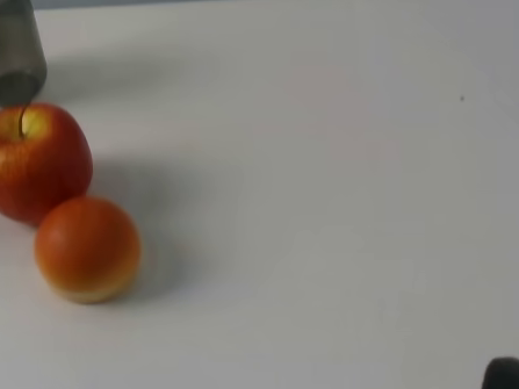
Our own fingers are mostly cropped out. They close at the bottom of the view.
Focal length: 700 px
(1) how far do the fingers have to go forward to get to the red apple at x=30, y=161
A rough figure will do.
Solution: Roughly 31 cm
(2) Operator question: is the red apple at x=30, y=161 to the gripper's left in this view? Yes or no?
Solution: Yes
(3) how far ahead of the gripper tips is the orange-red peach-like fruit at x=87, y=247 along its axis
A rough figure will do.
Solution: Roughly 27 cm
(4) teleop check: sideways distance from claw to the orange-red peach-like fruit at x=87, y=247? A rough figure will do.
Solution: 6 cm to the left
